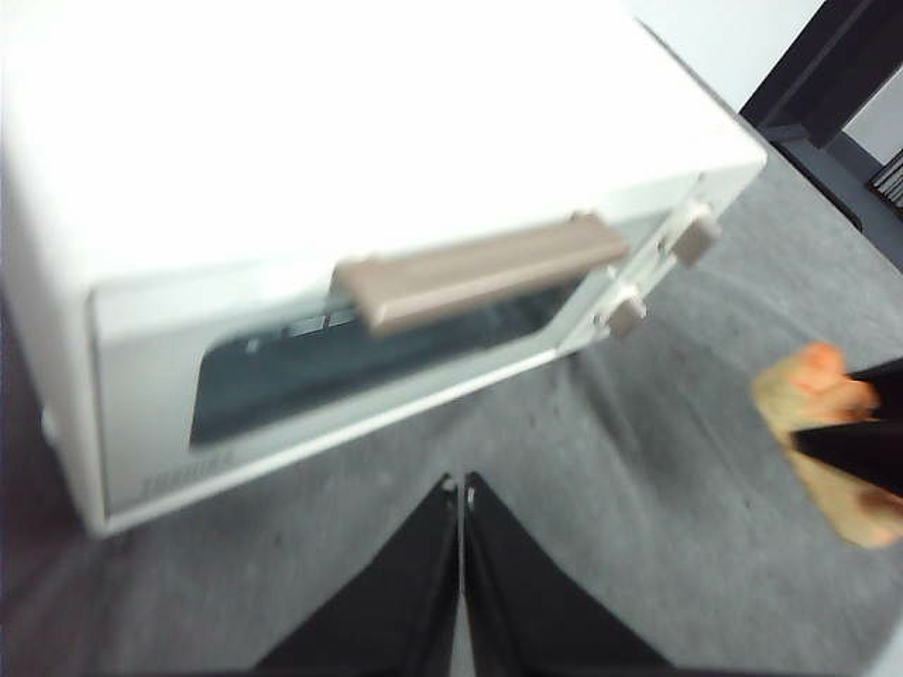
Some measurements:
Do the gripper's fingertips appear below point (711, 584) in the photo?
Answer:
Nope.
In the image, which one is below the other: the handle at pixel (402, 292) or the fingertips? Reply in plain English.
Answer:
In the image, the fingertips are below the handle at pixel (402, 292).
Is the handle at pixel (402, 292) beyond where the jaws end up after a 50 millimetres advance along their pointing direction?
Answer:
yep
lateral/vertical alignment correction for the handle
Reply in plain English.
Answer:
The alignment correction needed for the handle in the gripper frame is 22 millimetres left and 8 millimetres up.
